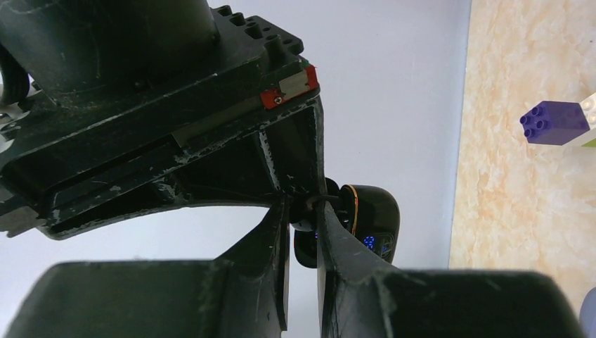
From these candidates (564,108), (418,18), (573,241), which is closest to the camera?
(564,108)

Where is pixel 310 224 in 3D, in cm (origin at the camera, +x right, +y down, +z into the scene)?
(0.4, 2.7, 15.0)

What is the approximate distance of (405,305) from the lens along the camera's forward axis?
0.127 feet

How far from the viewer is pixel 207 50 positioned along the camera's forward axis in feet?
0.30

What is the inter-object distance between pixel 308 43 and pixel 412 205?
38.9 centimetres

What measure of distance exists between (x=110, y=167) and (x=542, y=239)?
0.47 metres

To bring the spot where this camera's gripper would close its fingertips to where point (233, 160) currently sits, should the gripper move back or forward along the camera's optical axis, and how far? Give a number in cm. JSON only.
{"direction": "back", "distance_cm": 2.6}

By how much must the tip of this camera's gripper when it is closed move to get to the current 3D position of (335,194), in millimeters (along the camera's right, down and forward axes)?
(16, -6, 4)

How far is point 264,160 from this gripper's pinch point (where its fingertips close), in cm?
3.9

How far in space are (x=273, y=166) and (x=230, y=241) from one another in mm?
526

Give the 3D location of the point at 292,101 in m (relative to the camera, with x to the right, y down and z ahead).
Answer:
(-0.003, -0.022, 0.099)

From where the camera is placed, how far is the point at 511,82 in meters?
0.45

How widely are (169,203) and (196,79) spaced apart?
2.01 inches

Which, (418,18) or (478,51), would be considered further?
(418,18)

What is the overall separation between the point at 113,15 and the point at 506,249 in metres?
0.53

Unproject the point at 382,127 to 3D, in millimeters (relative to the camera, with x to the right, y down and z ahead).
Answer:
(162, -83, 615)

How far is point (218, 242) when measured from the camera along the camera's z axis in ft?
2.01

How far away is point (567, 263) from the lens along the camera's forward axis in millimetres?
347

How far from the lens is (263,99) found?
3.65 inches

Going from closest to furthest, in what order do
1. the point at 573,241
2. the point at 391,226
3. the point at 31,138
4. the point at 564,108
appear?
the point at 31,138, the point at 391,226, the point at 564,108, the point at 573,241

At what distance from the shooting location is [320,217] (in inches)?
4.94

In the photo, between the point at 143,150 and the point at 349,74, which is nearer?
the point at 143,150

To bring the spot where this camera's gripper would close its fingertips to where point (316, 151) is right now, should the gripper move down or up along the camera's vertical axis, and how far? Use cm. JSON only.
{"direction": "up", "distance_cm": 2.7}

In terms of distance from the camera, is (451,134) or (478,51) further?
(451,134)

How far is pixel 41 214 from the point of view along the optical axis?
0.257 feet

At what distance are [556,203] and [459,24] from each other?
1.345 ft

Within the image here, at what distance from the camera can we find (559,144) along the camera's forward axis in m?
0.31
